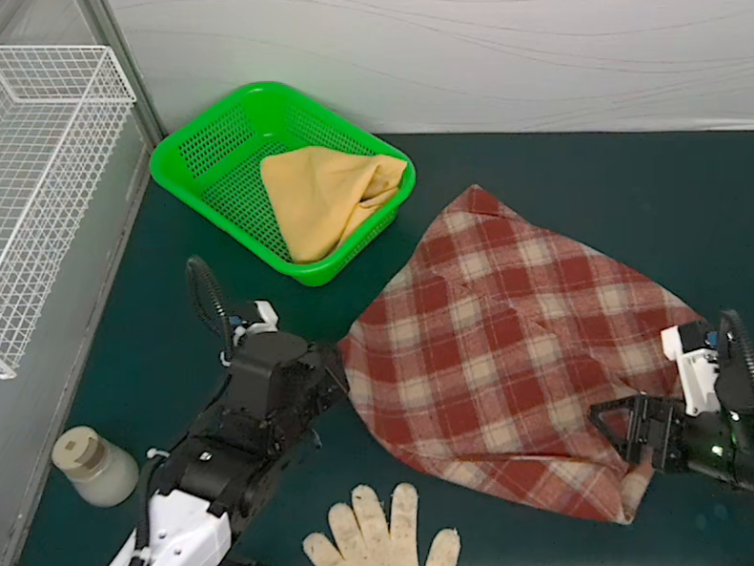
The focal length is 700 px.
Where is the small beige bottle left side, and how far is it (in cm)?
(86, 458), 76.4 cm
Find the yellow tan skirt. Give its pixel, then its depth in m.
(324, 190), 1.075 m
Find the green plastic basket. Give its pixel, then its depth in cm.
(215, 163), 117.6 cm
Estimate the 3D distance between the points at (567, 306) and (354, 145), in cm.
42.7
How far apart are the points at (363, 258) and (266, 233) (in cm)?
16.6
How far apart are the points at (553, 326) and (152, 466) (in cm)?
54.6
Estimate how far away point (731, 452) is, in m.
0.631
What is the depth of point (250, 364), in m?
0.614
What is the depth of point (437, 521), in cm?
82.4
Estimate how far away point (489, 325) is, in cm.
97.9
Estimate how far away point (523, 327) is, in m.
0.972
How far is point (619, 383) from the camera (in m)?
0.929
